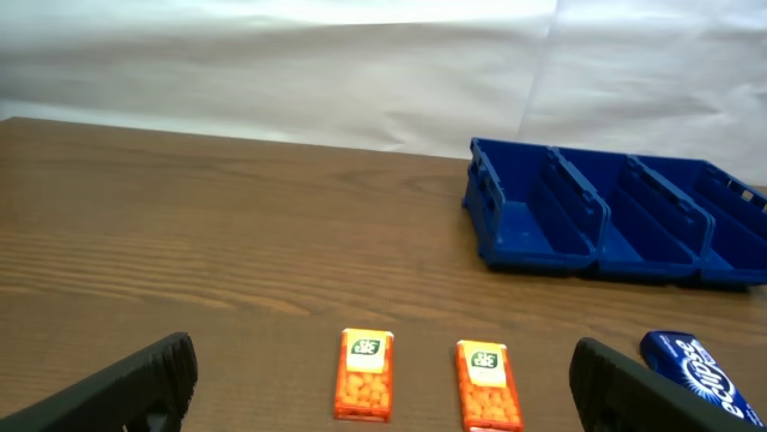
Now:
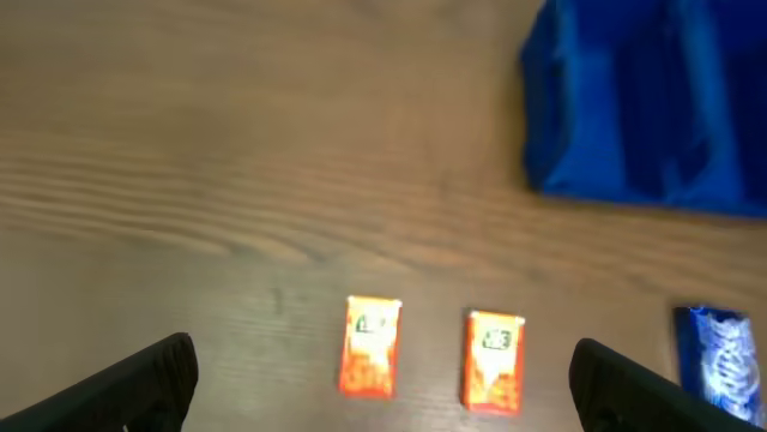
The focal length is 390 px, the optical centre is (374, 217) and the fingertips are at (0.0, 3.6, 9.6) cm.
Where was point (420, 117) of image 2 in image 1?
[395, 231]
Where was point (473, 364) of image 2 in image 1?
[466, 380]
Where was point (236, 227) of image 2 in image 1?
[245, 291]
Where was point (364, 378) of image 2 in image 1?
[360, 394]
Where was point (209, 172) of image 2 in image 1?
[225, 258]
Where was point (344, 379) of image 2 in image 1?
[340, 397]
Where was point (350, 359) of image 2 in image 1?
[346, 377]
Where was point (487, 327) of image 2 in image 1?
[473, 349]
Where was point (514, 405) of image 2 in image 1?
[516, 418]
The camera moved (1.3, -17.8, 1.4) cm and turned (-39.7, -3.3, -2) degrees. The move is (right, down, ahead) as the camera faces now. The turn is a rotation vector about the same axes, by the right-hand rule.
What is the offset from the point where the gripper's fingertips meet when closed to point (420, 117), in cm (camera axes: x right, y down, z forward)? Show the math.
In image 1: (395, 231)
Lens distortion: small
With the camera's turn undone = (395, 231) rotated by (39.7, 3.3, 2) degrees = (432, -83)
Parallax in y = -83 - 117 = -200 px
Pixels from centre = -83 - 217 = -300 px
Depth = (focal length * move down - pixels from centre * move ahead) / parallax = (390 * (-17.8) - (-300) * 1.4) / (-200) = (-6942 - (-420)) / (-200) = -6522 / (-200) = 32.6 cm
Right of the camera = (x - centre x) * depth / focal length = (420 - 374) * 32.6 / 390 = 3.8 cm
Down from the camera = (y - centre y) * depth / focal length = (117 - 217) * 32.6 / 390 = -8.4 cm
Offset = (right, down, depth) - fingertips = (3.8, -8.4, 32.6) - (0.0, 3.6, 9.6) = (3.8, -12.0, 23.0) cm
Between the fingers? no
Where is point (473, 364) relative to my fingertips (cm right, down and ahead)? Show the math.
In image 1: (466, 380)
Lens distortion: small
With the camera's turn undone = (466, 380) rotated by (39.7, 3.3, 2) degrees = (486, 101)
Parallax in y = 101 - 364 = -263 px
Pixels from centre = 101 - 217 = -116 px
Depth = (focal length * move down - pixels from centre * move ahead) / parallax = (390 * (-17.8) - (-116) * 1.4) / (-263) = (-6942 - (-162.4)) / (-263) = -6779.6 / (-263) = 25.8 cm
Right of the camera = (x - centre x) * depth / focal length = (473 - 374) * 25.8 / 390 = 6.5 cm
Down from the camera = (y - centre y) * depth / focal length = (364 - 217) * 25.8 / 390 = 9.7 cm
Offset = (right, down, depth) - fingertips = (6.5, 9.7, 25.8) - (0.0, 3.6, 9.6) = (6.5, 6.1, 16.2) cm
Between the fingers? no
